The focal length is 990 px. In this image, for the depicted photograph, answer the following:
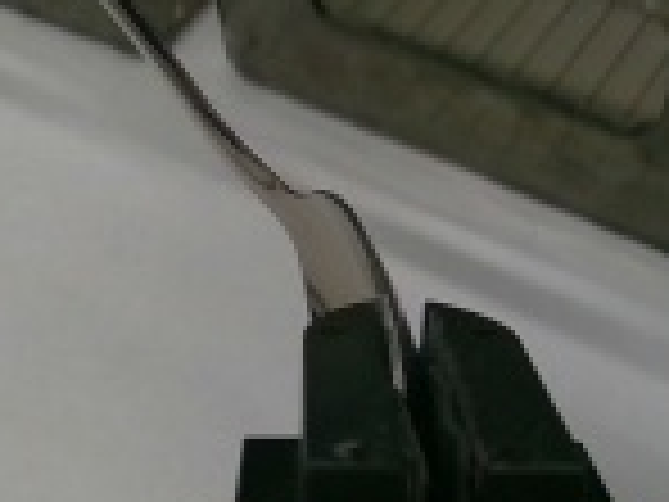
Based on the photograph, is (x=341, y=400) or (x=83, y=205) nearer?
(x=341, y=400)

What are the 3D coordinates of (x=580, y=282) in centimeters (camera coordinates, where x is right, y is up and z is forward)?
(5.3, -0.7, 21.5)

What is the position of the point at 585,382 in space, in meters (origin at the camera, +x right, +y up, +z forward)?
(0.051, -0.027, 0.199)

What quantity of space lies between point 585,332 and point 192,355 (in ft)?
0.274

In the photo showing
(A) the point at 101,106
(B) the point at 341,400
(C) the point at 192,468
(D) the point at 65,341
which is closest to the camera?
(B) the point at 341,400

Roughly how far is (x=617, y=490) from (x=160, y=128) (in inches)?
5.65

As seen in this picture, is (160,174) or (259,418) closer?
(259,418)

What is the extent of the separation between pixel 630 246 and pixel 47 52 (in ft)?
0.550

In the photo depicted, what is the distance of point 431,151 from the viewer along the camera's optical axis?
0.239 metres

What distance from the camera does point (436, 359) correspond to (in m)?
0.094

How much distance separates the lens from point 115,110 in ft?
0.859

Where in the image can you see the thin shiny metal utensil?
(259,183)

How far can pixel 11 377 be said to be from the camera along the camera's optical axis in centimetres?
21.1

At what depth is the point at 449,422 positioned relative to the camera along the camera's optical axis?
0.083 m

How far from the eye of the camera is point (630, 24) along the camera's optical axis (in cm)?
26.3

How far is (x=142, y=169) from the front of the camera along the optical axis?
24.7cm

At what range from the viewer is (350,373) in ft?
0.294

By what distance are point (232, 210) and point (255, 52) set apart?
0.141 feet
